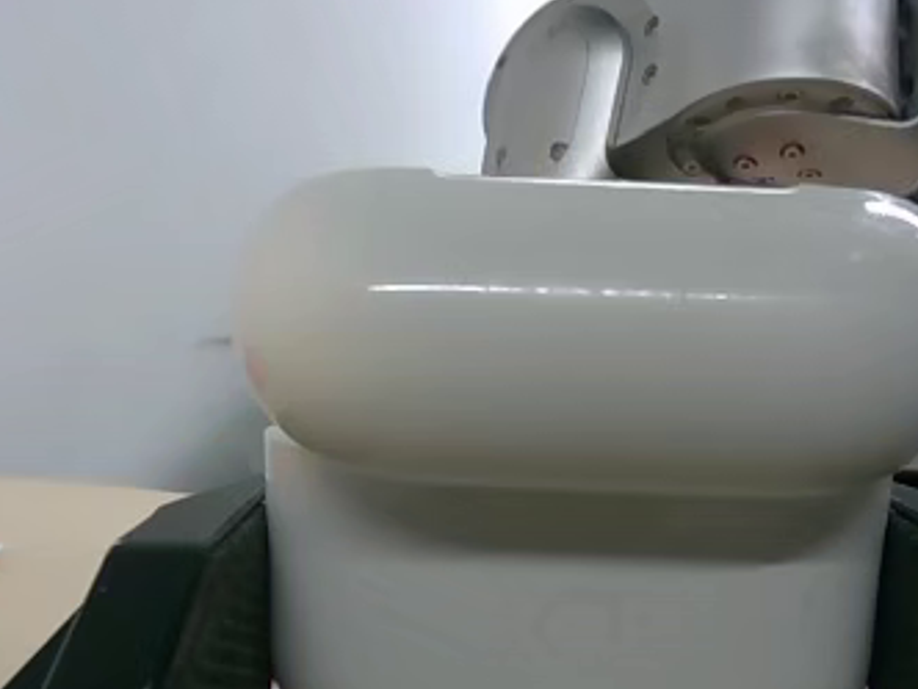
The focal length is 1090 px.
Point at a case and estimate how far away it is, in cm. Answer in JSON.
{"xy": [579, 474], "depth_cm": 7.8}
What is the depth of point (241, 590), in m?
0.09
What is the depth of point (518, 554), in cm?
8.5
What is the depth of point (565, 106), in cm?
25.7
